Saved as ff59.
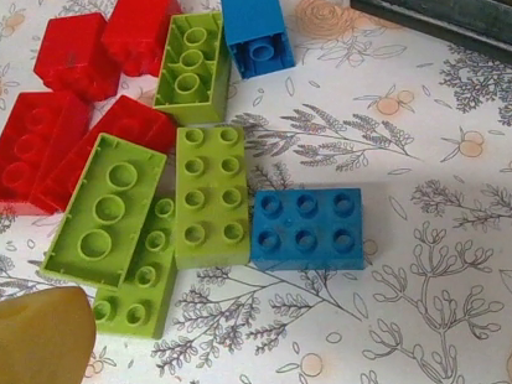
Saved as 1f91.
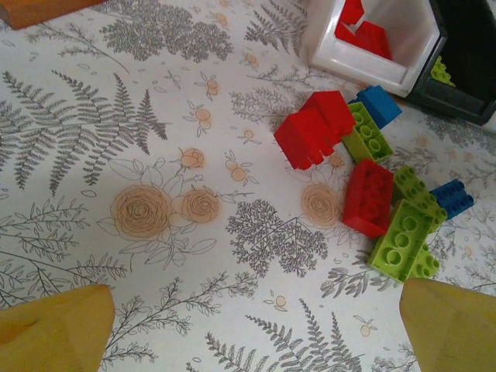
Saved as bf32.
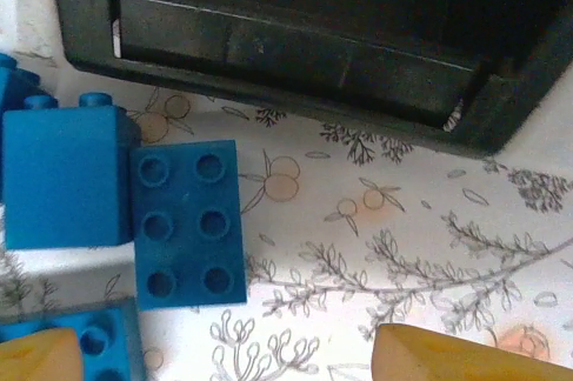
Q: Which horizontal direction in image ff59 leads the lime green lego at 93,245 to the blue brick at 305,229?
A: right
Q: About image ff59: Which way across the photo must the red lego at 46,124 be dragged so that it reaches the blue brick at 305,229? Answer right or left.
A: right
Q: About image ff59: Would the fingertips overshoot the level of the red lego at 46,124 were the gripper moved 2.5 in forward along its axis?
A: no
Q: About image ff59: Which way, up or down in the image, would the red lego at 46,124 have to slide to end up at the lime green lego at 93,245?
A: down
